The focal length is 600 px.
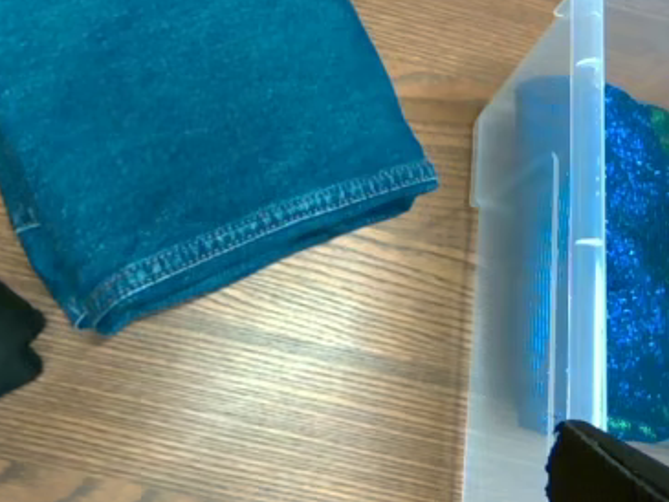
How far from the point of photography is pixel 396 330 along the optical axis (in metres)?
0.352

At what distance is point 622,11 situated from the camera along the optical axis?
31.7cm

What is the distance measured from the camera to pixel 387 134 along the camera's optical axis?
0.311 m

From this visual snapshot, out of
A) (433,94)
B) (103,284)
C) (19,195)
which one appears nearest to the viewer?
(103,284)

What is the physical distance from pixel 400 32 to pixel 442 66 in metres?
0.037

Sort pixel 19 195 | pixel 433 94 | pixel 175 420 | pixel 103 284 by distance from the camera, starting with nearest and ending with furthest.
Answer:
pixel 103 284 < pixel 19 195 < pixel 175 420 < pixel 433 94

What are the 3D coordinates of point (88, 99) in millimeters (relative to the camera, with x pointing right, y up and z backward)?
(-119, 74, -275)

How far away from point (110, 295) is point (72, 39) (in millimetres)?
134

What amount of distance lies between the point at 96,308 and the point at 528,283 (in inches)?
8.11

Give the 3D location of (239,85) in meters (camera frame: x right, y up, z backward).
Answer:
(-0.048, 0.083, -0.291)

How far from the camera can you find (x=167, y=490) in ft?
0.980

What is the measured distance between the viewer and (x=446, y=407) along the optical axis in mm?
349

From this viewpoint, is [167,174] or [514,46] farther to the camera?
[514,46]

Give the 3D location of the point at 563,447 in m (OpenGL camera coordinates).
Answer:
(0.035, -0.030, -0.098)

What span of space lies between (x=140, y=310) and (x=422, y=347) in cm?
16.3

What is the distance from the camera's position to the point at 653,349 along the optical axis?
0.312m

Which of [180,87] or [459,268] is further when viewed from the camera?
[459,268]

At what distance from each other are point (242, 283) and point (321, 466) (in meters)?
0.107

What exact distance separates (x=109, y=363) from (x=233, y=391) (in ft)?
0.223

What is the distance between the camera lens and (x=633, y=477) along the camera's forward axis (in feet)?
0.263

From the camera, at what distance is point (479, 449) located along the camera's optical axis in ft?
1.107

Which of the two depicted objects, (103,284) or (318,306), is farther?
(318,306)

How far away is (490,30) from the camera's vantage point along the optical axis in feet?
1.391
